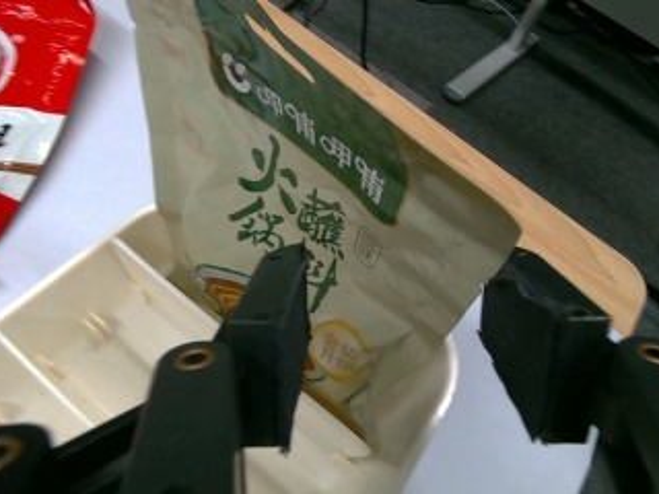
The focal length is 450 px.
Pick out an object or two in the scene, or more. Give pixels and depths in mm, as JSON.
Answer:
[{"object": "cream divided tray", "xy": [54, 340], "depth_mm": 196}]

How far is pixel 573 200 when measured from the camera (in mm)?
1225

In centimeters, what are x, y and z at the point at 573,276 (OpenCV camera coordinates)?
(17.2, 2.1, 30.4)

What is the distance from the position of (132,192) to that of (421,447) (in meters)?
0.21

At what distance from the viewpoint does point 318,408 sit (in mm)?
159

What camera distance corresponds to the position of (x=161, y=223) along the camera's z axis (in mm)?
208

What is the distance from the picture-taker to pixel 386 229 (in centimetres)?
12.4

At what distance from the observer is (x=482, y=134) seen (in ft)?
4.25

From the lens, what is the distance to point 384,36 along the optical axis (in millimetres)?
1441

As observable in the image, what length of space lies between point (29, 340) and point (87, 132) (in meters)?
0.14

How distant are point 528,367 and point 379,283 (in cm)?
6.8

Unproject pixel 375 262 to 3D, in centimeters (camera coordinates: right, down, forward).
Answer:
(1.4, 0.5, 13.6)

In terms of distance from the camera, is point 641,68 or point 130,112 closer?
point 130,112

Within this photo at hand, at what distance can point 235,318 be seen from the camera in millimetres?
73

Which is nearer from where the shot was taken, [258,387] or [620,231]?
[258,387]

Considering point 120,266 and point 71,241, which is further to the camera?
point 71,241

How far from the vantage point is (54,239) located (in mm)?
241

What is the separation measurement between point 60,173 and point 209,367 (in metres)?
0.24
